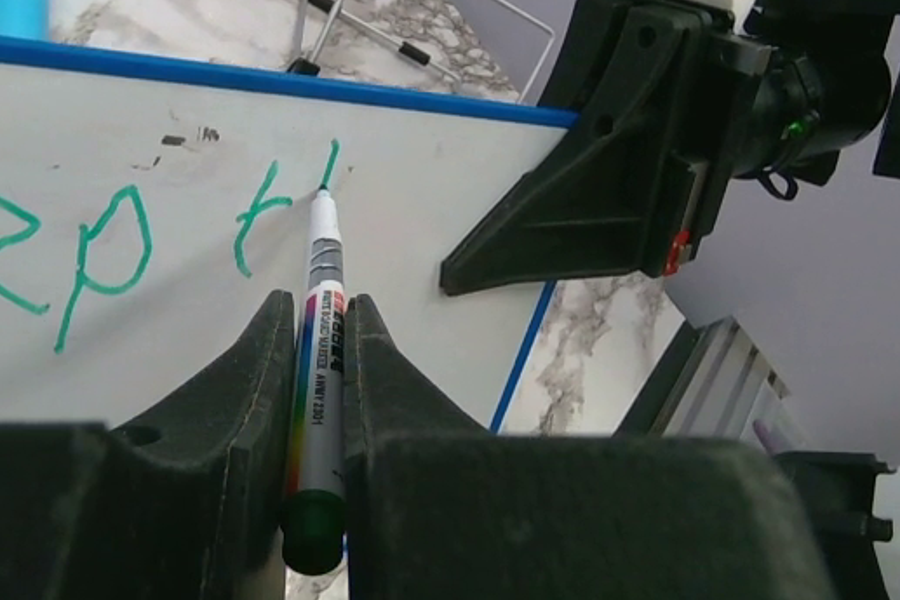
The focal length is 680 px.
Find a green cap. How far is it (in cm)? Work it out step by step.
Location: (315, 512)
Edge pixels: (313, 491), (313, 574)
Apparent size = 574 - 491 = 83 px
Real size ≈ 1.0 cm
Distance = focal length × real size / apparent size = 680 × 1.0 / 83 = 8.2 cm
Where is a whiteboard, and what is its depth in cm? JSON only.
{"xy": [47, 251], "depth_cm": 18.2}
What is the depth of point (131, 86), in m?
0.17
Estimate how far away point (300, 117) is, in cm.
19.6
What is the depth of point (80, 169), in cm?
17.5
